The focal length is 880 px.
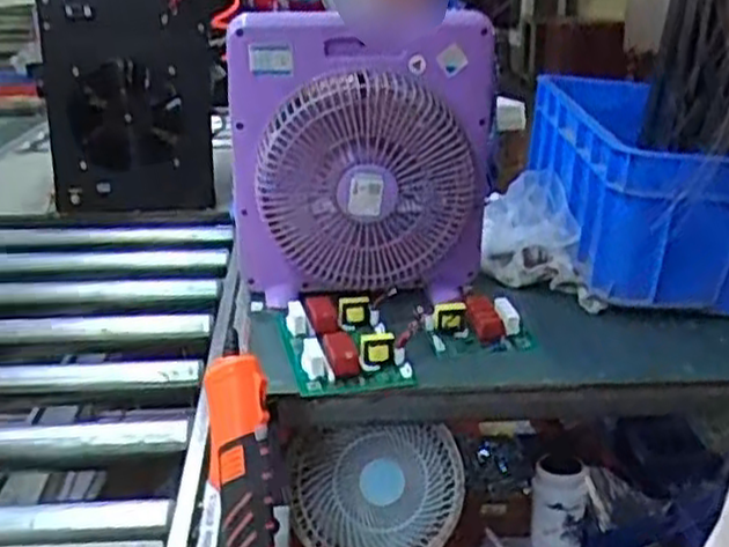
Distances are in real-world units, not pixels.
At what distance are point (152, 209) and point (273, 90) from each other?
24.36 inches

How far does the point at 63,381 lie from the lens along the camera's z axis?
100.9cm

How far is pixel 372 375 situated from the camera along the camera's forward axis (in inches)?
35.87

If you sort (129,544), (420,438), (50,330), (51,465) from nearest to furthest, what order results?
(129,544) → (51,465) → (420,438) → (50,330)

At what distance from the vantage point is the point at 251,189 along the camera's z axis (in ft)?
3.504

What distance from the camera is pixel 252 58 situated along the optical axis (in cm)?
102.2

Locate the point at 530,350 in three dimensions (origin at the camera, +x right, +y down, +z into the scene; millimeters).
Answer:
(183, 86, 972)

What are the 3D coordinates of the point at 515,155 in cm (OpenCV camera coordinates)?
(39.8, -31.1, 232.8)

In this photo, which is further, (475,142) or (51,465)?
(475,142)

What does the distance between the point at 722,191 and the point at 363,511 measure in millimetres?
556

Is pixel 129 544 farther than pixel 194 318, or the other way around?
pixel 194 318

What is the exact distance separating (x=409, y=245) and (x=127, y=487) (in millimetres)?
427

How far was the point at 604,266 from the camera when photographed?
106.7 cm

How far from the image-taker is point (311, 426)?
0.930 meters

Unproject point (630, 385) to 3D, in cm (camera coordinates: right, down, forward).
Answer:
(28.3, 12.0, 93.8)

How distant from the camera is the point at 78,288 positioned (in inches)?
48.85

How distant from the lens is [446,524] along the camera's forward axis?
3.384ft

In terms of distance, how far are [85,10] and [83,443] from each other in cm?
77.1

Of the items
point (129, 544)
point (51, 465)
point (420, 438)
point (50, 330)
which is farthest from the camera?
point (50, 330)

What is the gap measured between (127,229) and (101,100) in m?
0.214

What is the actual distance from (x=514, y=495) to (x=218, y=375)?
76.1cm

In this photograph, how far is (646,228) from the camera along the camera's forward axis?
1043 mm
